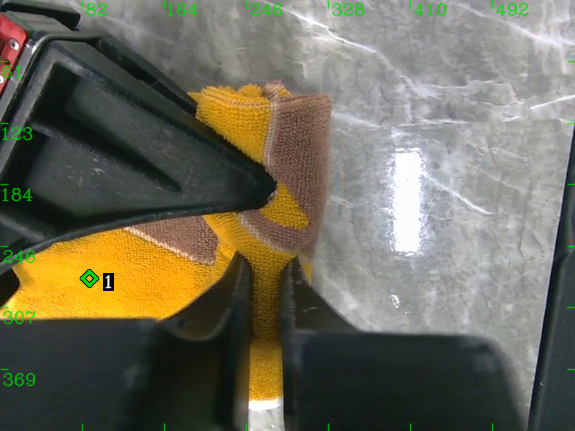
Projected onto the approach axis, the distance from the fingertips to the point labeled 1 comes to 0.008 m.
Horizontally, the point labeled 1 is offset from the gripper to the left.
